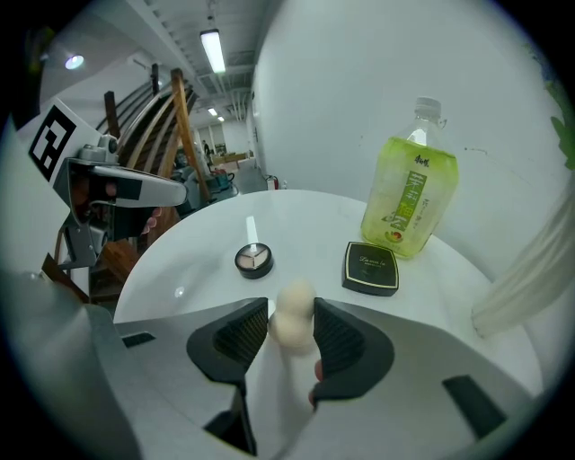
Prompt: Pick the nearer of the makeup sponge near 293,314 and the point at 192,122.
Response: the makeup sponge near 293,314

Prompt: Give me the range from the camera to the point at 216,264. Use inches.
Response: 7 in

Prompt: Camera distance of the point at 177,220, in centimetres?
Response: 148 cm

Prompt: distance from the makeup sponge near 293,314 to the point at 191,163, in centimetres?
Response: 273 cm

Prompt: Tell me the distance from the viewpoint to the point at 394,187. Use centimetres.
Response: 13 cm

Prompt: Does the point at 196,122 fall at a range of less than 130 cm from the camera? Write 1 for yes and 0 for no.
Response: 0

